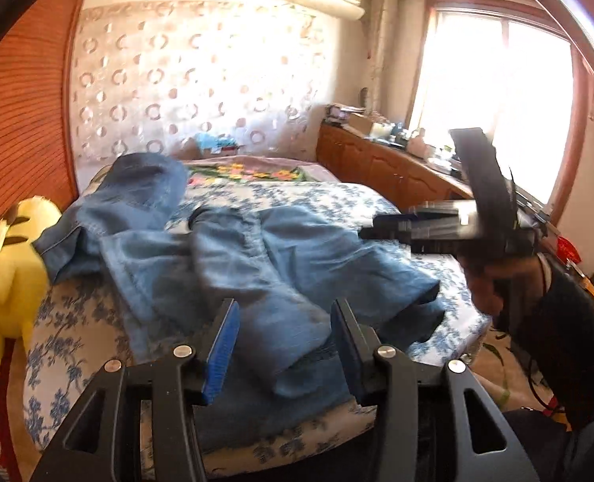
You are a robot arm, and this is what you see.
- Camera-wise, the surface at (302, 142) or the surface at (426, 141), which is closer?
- Looks like the surface at (426, 141).
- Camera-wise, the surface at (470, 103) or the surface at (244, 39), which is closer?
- Looks like the surface at (470, 103).
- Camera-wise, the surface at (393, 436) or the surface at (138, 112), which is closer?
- Looks like the surface at (393, 436).
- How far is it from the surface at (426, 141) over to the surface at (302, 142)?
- Somewhere around 1.13 meters.
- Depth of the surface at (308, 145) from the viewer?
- 2.20 meters or so.
